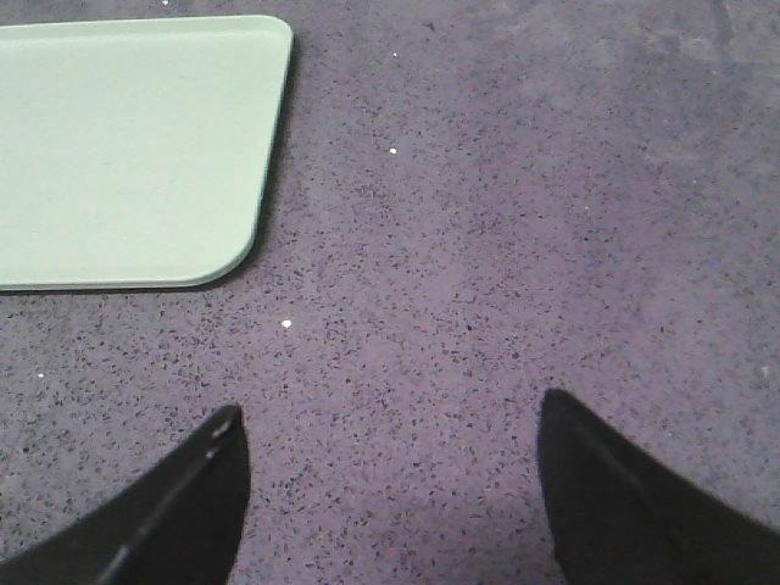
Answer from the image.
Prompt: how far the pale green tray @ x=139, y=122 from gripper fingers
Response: Approximately 0.374m

